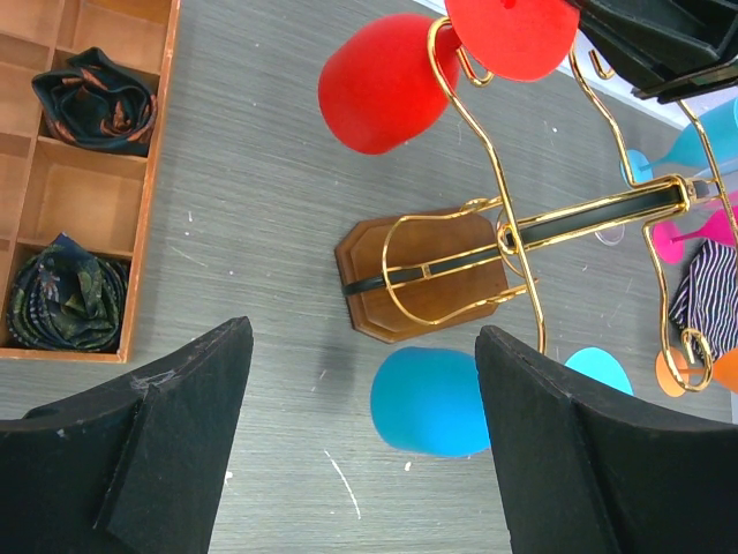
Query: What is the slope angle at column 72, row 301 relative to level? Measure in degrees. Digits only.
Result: 23
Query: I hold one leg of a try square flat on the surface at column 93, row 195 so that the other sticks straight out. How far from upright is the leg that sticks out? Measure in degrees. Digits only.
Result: 2
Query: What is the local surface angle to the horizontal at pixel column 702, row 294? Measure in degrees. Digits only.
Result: 8
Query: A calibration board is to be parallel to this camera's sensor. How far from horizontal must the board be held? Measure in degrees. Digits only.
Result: 26
